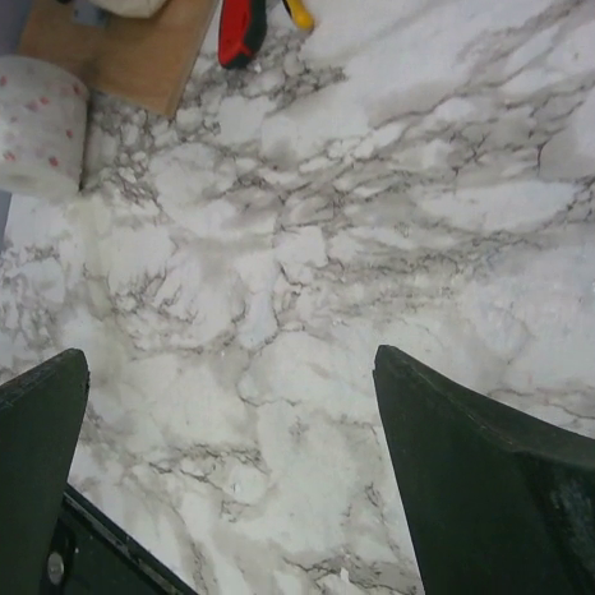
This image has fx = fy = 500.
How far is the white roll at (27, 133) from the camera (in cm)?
53.7
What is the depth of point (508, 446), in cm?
7.4
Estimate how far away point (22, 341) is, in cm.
62.3
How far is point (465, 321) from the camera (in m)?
0.260
